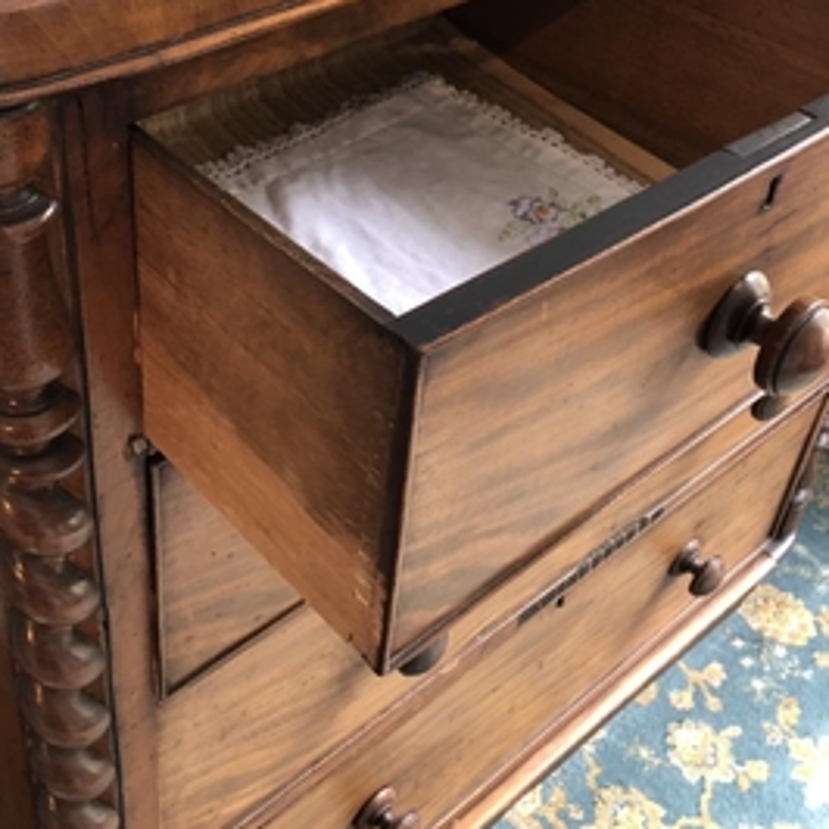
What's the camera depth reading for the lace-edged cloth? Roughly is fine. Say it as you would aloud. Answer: one hundred ten centimetres
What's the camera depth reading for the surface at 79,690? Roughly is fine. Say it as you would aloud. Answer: one hundred three centimetres
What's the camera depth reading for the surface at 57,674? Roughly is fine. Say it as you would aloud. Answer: one hundred centimetres
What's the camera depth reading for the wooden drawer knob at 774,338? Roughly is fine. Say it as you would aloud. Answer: ninety-five centimetres
